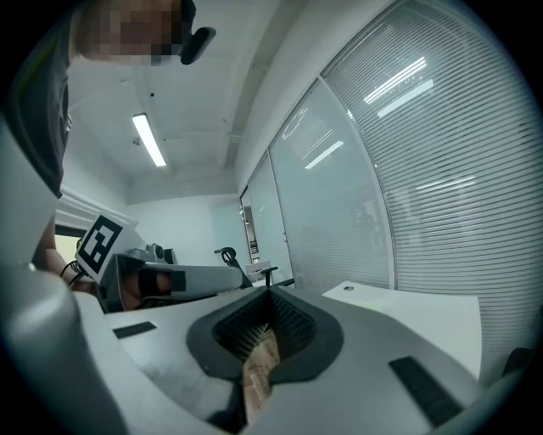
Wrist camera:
(1) Give the depth of the point at <181, 121> relative to the camera.
1: 1.72 m
2: 0.84 m
Solution: 1
(2) does the point at <342, 289> exceed 0.4 m in distance from the camera
1: Yes
2: No
Solution: 1
(3) How far off is the point at <195, 201> from whoever took this picture?
1: 5.47 m
2: 2.86 m
Solution: 2
